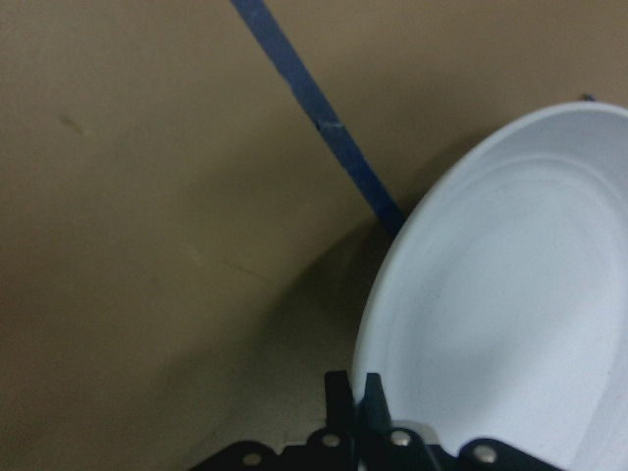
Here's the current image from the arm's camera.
Query: How far into the scene is pixel x=68, y=433, counting from the camera?
Result: 17.5 centimeters
Query: What's the camera depth reading for pixel x=172, y=373?
Result: 18.4 centimeters
Query: Distance, pixel x=432, y=420 to pixel x=142, y=146?
Result: 15.1 centimeters
Query: Roughly how much farther back than pixel x=370, y=440 is pixel x=432, y=420?
Result: 6.2 centimeters
Query: Is pixel x=229, y=82 nearer than 8 centimeters to the camera or not? Answer yes or no.
Result: No
